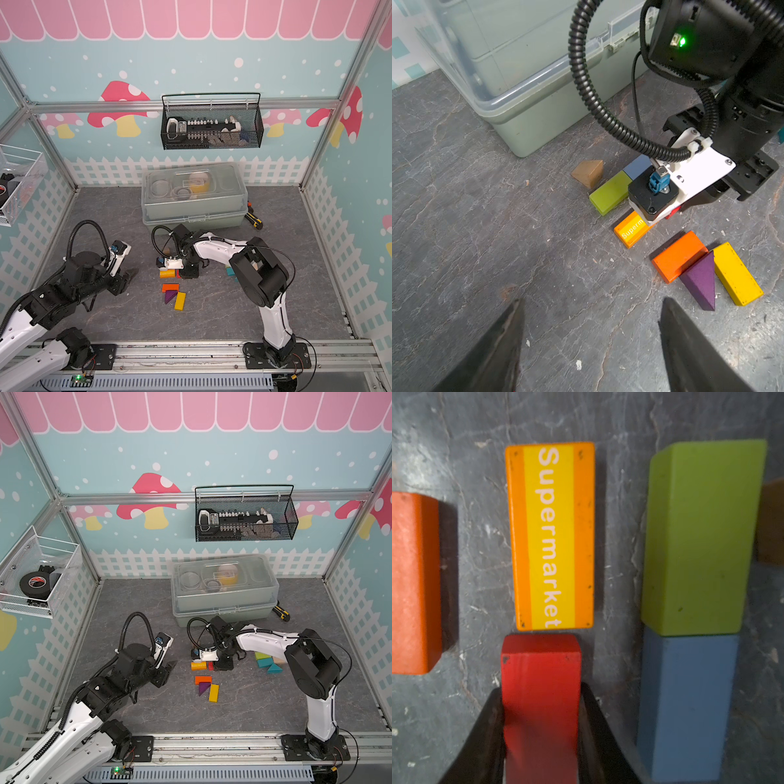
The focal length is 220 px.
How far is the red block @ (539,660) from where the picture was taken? around 7.8 cm
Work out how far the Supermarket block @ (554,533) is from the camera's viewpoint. around 7.2 cm
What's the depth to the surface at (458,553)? around 7.7 cm
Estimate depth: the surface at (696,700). around 9.8 cm
